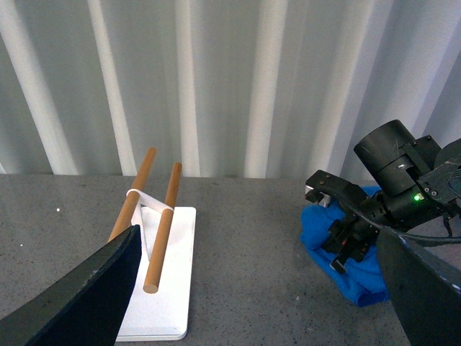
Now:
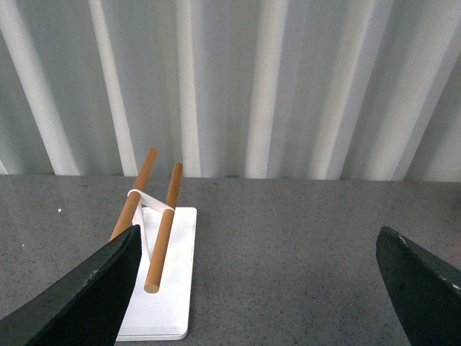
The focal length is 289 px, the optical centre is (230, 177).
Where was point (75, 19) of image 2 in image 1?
[73, 18]
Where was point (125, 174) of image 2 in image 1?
[124, 174]
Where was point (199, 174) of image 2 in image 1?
[198, 174]
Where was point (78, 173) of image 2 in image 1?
[77, 172]
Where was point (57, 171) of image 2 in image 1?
[55, 170]
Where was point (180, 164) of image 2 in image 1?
[179, 164]
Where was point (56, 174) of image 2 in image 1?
[55, 173]
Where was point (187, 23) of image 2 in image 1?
[186, 22]
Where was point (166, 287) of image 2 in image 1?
[165, 287]
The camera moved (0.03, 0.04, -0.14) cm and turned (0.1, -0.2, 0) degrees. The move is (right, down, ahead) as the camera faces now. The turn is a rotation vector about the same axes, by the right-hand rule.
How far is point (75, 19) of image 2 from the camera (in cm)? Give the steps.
In image 1: (73, 18)
Lens distortion: small
Corrected for the turn = (73, 18) rotated by (-0.1, 0.2, 0) degrees = (74, 19)
Disparity in x = 74 - 75 = -1 px, too small to triangulate
Depth ~ 50.7 cm
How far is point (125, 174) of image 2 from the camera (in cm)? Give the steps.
In image 1: (124, 174)
Lens distortion: small
Corrected for the turn = (124, 174) rotated by (-0.1, 0.2, 0) degrees = (125, 175)
Disparity in y = 175 - 174 = 1 px, too small to triangulate
Depth ~ 67.2 cm
